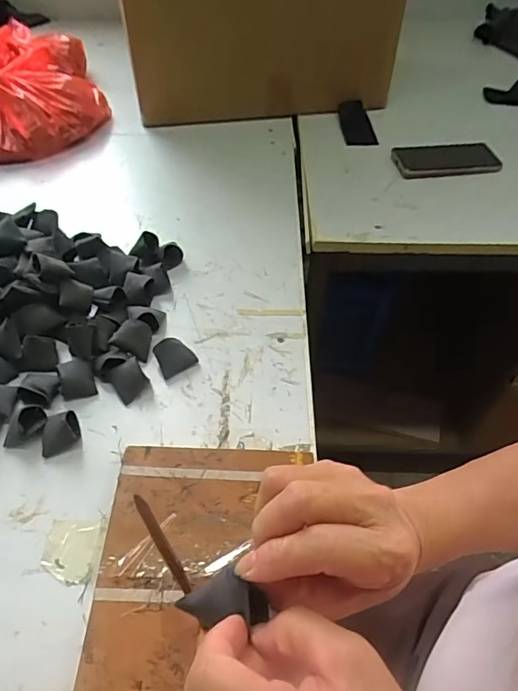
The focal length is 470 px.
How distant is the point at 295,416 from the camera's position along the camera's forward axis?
48.4 cm

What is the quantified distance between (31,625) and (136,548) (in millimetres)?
96

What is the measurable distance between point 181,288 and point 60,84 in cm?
49.1

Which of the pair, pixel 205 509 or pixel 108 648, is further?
pixel 205 509

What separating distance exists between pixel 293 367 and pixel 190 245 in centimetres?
25.6

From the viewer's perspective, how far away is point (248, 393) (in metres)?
0.502

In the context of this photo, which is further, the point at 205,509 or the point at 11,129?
the point at 11,129

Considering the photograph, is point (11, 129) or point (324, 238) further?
point (11, 129)

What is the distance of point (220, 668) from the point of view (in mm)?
155

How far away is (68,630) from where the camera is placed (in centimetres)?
34.0

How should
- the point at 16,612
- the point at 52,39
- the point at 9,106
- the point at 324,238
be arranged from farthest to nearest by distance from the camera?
the point at 52,39, the point at 9,106, the point at 324,238, the point at 16,612

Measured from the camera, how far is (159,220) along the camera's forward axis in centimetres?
71.2

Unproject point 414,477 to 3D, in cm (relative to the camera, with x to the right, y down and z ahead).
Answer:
(43.1, 36.7, 128.1)

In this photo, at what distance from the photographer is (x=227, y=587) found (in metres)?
0.202

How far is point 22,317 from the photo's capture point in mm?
541

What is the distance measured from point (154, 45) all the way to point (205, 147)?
290 millimetres

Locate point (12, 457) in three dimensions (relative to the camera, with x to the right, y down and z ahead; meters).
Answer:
(-0.238, 0.108, 0.443)

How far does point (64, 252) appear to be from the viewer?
23.93 inches

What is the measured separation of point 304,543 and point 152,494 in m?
0.252

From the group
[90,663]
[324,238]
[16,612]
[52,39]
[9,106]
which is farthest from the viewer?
[52,39]

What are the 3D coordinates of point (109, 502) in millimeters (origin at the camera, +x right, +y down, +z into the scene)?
(-136, 143, 413)

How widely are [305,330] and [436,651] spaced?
0.349 meters

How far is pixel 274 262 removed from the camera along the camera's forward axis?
64.7 cm
